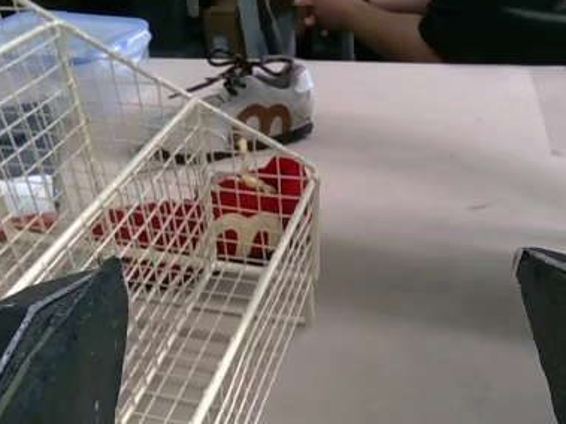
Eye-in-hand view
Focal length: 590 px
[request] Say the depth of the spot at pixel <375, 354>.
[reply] Approx. 33.9 cm.
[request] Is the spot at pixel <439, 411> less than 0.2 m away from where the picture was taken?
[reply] No.
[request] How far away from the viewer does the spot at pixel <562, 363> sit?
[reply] Approx. 8.8 cm.
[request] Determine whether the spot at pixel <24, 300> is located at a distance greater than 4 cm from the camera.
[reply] Yes.
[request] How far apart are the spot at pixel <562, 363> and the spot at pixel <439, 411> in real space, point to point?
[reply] Approx. 23.4 cm.
